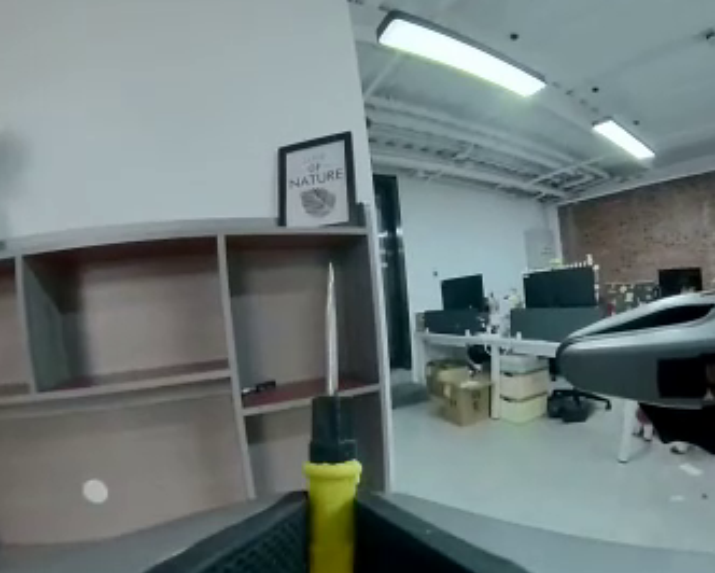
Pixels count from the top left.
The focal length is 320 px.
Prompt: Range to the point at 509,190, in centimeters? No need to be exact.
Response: The point at 509,190 sits about 486 centimeters away.

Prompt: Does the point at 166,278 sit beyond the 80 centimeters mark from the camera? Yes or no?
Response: no

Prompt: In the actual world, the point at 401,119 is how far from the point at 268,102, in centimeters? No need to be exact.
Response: 259 centimeters

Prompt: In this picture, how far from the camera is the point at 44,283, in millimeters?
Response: It's about 415 millimeters away.

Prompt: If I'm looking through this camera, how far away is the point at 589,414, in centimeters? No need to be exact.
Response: I'd estimate 266 centimeters.

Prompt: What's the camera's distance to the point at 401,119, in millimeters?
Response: 2934 millimeters or so.

